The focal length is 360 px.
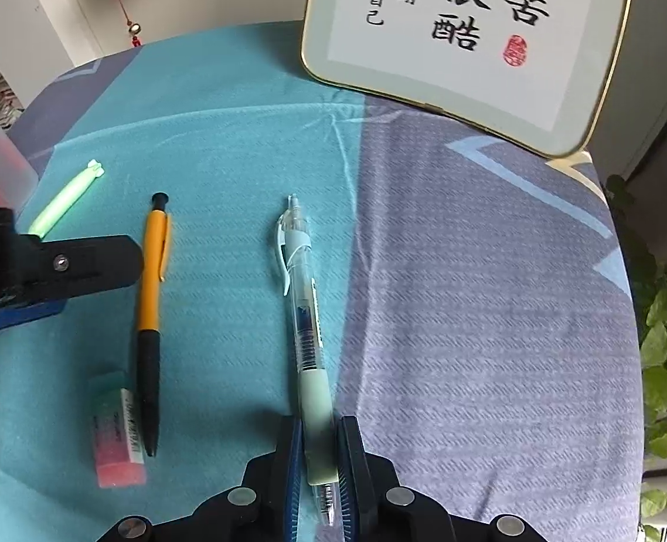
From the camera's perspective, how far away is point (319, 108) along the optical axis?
21.4cm

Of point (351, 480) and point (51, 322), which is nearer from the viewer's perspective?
point (351, 480)

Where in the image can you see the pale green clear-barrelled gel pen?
[306,332]

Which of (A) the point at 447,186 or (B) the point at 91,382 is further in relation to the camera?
(A) the point at 447,186

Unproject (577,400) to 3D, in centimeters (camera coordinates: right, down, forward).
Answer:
(10.7, 5.1, 12.3)

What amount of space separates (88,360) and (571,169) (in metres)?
0.29

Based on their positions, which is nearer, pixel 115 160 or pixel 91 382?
pixel 91 382

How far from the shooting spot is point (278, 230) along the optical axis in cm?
16.8

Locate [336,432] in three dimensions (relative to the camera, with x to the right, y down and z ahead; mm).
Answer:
(1, 55, 115)

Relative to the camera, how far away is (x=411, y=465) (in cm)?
11.6

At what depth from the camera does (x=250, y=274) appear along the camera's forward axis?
15.9cm

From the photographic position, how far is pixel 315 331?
0.456 ft

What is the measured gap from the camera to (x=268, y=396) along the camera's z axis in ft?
0.43

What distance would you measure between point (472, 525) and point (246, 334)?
111 millimetres

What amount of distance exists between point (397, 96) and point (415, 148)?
0.168 feet

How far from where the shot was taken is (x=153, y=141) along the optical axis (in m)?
0.21

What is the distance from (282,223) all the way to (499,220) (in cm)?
10.7

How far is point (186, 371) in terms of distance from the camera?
0.451 ft
